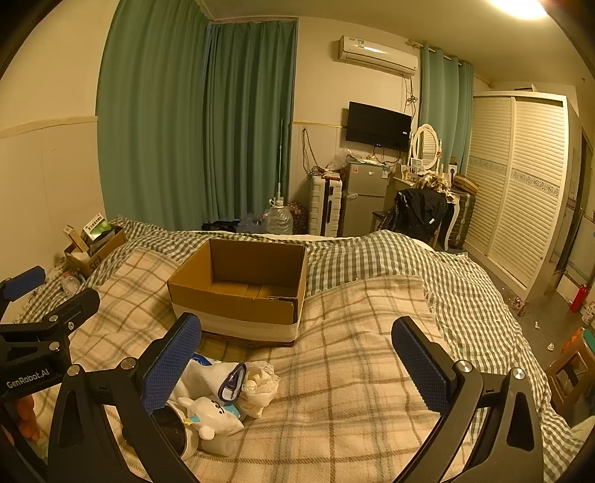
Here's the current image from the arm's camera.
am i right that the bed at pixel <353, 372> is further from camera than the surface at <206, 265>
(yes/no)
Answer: No
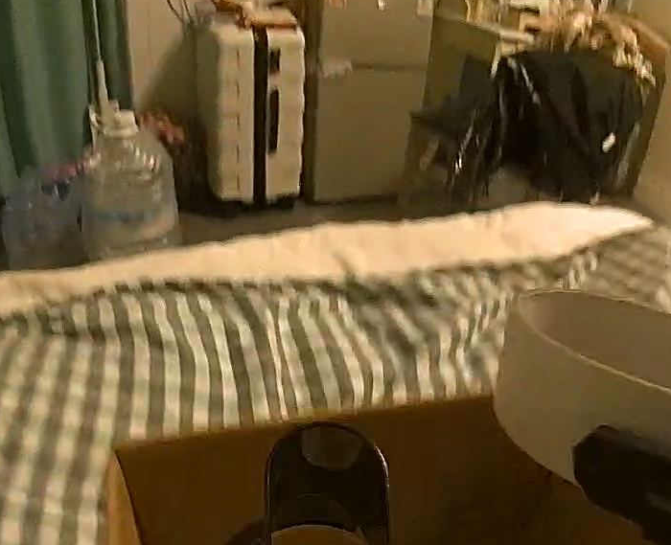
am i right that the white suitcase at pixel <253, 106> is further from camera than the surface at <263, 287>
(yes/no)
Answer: Yes
